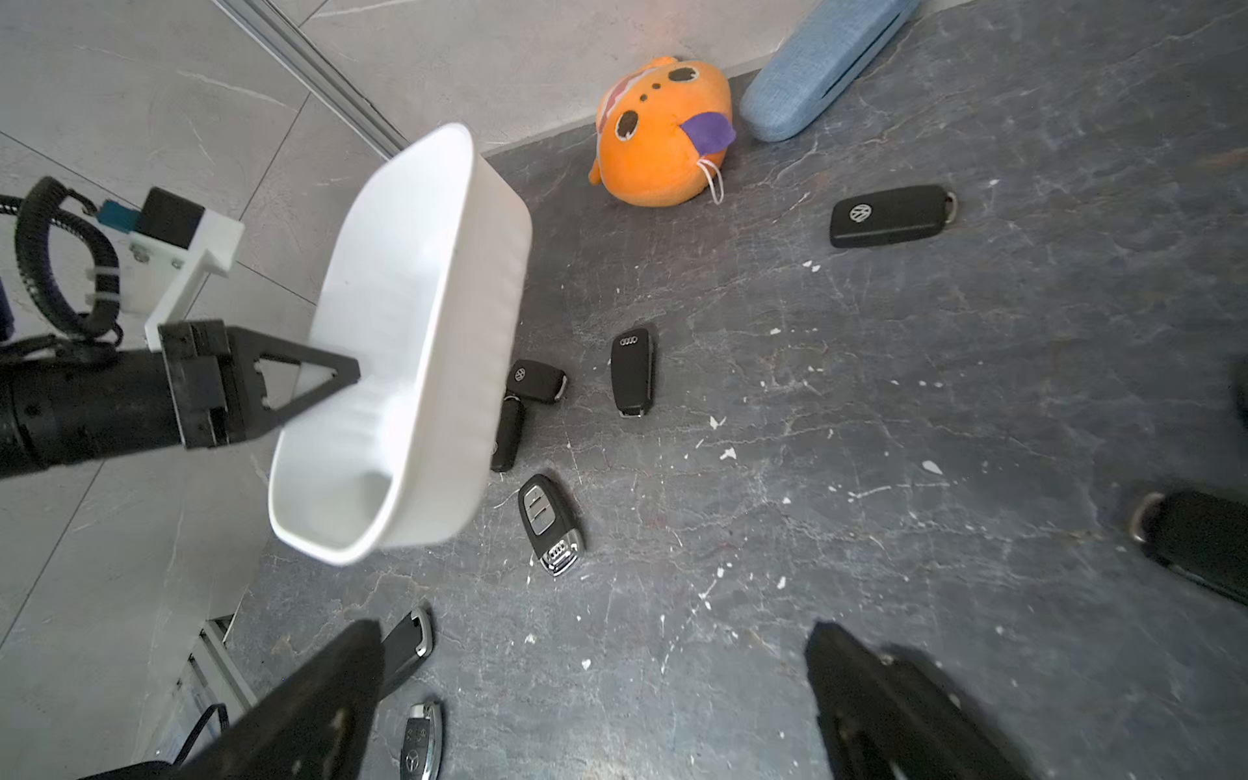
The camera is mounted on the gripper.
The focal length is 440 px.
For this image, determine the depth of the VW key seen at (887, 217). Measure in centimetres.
28.8 cm from the camera.
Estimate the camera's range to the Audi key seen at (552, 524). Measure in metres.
Close to 0.340 m.
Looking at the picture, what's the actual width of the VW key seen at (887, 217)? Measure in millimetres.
Something like 35 mm.
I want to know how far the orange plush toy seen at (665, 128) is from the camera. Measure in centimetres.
33.1 cm.
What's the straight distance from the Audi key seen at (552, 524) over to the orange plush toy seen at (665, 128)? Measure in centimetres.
Roughly 29.5 cm.
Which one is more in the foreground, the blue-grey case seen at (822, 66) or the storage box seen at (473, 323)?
That's the storage box.
